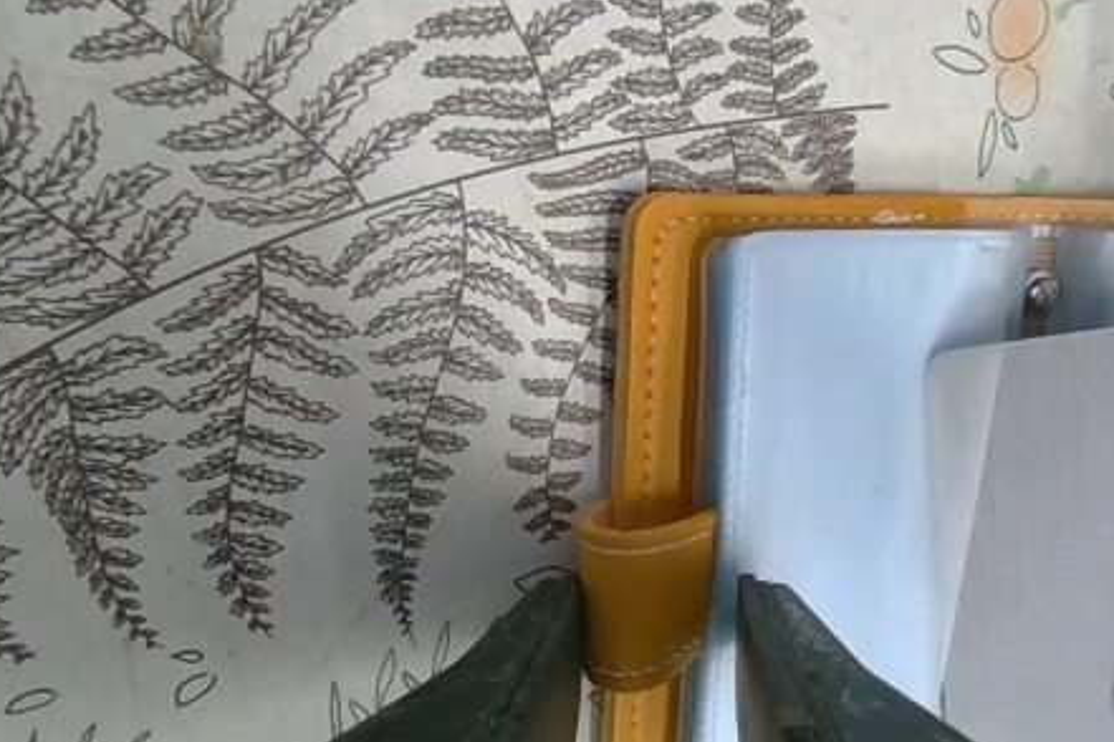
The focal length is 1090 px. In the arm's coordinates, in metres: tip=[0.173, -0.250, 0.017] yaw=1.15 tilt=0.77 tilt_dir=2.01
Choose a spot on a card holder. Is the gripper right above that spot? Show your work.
Card holder: at (645, 566)
Going straight down, the gripper lands at: (661, 607)
Error right in the image ≈ -0.003 m
Error up in the image ≈ 0.007 m
Image right, in the arm's axes = (cos(yaw), sin(yaw)) = (cos(1.15), sin(1.15)) = (0.408, 0.913)
Image up, in the arm's axes = (-sin(yaw), cos(yaw)) = (-0.913, 0.408)
Move = error right × image right + error up × image up = -0.003 × (0.408, 0.913) + 0.007 × (-0.913, 0.408) = (-0.008, 0.000) m
Goal = tip + move = (0.173, -0.250) + (-0.008, 0.000) = (0.165, -0.250) m
Distance to move = √((-0.008)² + 0.000²) = 0.008 m
Lined up (within 0.02 m)? 0.008 < 0.02, so yes
